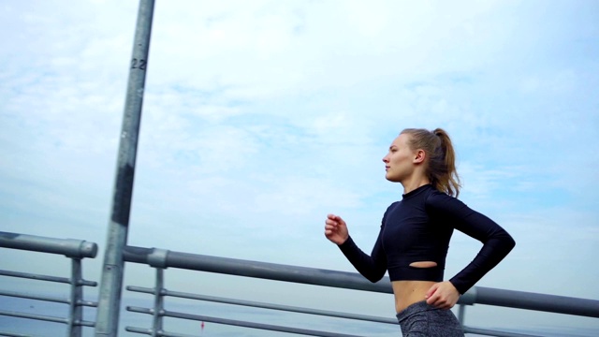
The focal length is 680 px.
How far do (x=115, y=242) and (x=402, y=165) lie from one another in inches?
83.4

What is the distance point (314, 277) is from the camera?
436cm

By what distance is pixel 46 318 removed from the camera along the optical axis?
187 inches

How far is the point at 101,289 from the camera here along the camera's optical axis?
14.6 ft

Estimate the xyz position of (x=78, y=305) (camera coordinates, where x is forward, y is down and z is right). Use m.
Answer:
(4.78, 0.97, -1.56)

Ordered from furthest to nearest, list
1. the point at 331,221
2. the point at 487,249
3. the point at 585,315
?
the point at 585,315
the point at 331,221
the point at 487,249

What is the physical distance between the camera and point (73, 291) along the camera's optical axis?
477 cm

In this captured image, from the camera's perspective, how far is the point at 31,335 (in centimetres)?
474

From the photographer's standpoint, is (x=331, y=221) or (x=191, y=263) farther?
(x=191, y=263)

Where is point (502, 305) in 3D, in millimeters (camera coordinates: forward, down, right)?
(4312, 872, 1289)

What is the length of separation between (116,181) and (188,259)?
28.8 inches

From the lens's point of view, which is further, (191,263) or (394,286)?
(191,263)

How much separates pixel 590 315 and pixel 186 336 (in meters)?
2.65

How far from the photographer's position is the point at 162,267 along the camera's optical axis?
4570 mm

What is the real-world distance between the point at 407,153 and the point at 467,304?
1499 millimetres

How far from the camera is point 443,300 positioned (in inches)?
114

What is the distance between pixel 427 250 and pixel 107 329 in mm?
2348

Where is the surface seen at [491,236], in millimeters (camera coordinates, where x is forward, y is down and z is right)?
(2906, 291, 825)

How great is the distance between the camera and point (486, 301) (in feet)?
14.1

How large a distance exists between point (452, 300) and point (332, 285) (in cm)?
153

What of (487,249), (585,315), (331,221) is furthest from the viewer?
(585,315)

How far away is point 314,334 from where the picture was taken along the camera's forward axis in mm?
4430

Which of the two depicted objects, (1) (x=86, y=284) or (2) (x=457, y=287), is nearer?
(2) (x=457, y=287)
